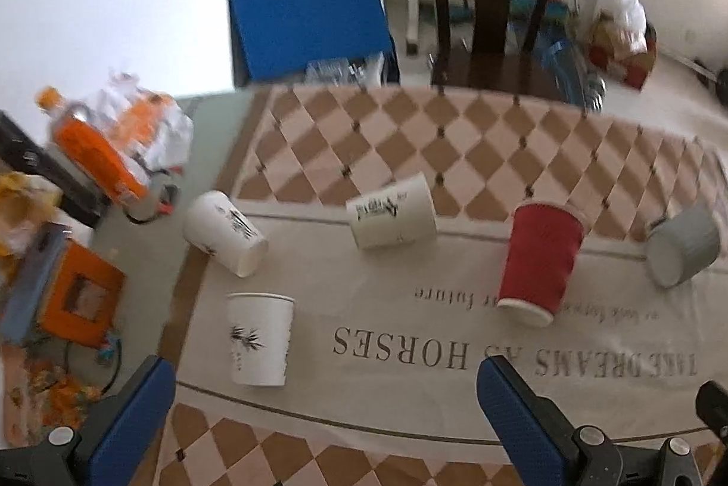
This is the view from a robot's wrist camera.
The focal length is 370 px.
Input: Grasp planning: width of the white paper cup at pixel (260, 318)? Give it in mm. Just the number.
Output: 58
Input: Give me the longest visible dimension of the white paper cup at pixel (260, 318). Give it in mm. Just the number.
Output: 89
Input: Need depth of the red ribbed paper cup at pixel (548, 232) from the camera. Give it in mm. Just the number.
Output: 310
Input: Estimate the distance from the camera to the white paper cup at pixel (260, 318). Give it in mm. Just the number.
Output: 337
